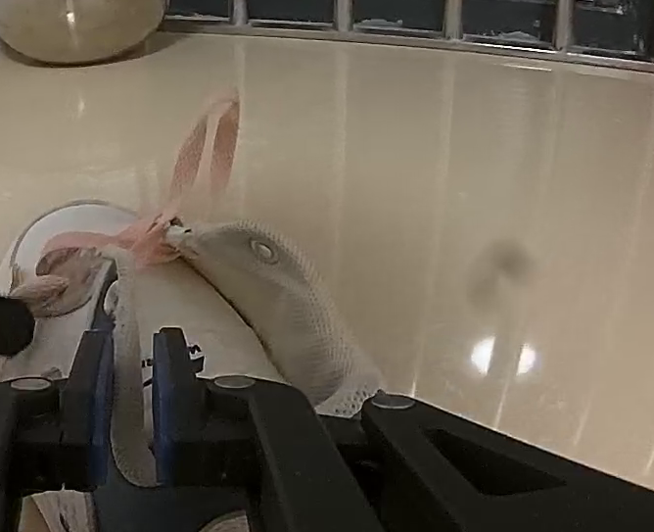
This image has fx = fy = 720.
pixel x=433, y=523 camera range:
7.3 cm
sensor-to-pixel x=602, y=362 distance:
31.7 cm
farther object (pixel x=17, y=100 | pixel x=394, y=501):
Pixel x=17, y=100
pixel x=521, y=399 observed depth:
29.3 cm
pixel x=456, y=188 range from camera:
47.5 cm
distance from camera to pixel x=134, y=176:
46.9 cm
